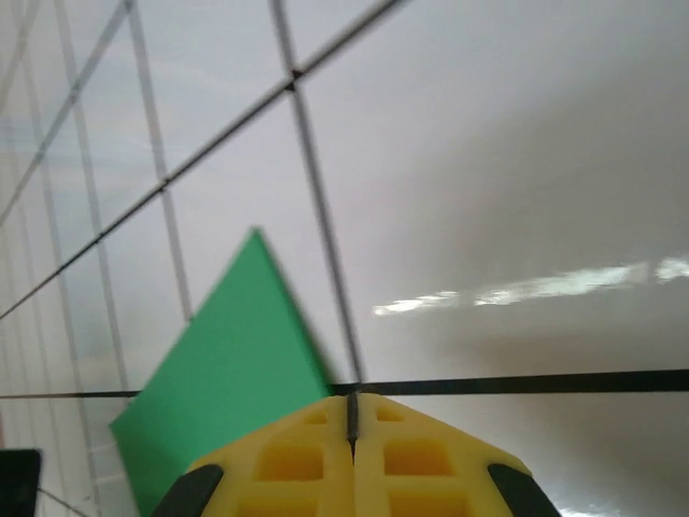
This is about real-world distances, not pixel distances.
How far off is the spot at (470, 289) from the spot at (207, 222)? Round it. About 0.12 meters, straight-line.
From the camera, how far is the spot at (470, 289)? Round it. Estimated at 0.10 meters.
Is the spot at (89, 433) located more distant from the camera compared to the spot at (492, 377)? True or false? True.
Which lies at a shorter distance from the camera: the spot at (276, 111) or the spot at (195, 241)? The spot at (276, 111) is the nearer one.
